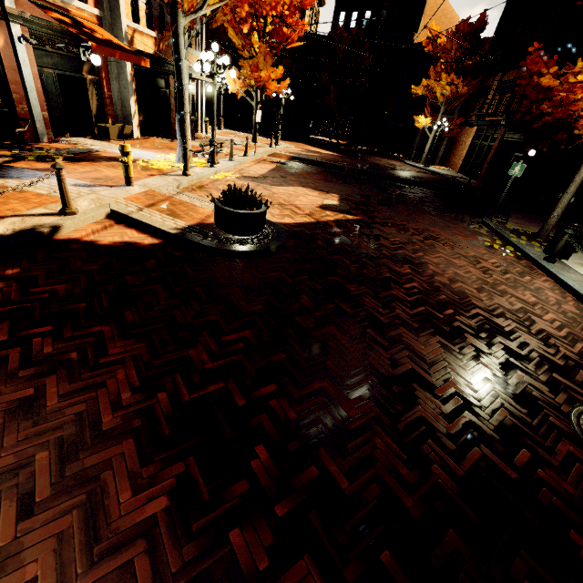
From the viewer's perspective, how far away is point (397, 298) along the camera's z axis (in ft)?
16.3

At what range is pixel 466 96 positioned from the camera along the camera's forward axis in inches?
958

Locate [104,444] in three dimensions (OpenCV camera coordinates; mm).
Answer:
(-1440, 1181, 2242)

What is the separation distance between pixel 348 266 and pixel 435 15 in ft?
127

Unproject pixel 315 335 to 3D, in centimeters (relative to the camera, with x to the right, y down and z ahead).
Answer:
(31, 57, 376)

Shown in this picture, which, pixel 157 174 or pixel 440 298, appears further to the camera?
pixel 157 174

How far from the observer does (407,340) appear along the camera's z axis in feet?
13.1

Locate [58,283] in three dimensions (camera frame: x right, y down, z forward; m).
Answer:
(-3.05, -0.10, 3.81)

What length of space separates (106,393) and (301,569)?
2.06m

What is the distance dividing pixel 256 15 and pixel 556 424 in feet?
69.0

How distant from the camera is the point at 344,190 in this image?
11836 mm

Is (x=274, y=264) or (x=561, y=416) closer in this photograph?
(x=561, y=416)

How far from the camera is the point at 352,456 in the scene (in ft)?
8.14

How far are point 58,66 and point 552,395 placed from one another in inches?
631

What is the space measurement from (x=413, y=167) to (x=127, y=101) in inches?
843

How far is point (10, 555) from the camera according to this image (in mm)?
1668

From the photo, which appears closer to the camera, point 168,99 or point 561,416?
point 561,416

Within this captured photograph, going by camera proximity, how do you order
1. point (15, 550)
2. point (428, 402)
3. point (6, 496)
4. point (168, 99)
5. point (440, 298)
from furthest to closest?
point (168, 99) > point (440, 298) > point (428, 402) > point (6, 496) > point (15, 550)

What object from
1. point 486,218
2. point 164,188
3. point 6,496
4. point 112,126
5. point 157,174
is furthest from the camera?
point 112,126

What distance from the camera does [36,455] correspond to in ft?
6.90

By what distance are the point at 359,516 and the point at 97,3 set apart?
17019 mm

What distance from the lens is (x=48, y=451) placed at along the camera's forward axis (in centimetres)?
214

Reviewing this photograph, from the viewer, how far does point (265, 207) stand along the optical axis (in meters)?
5.84
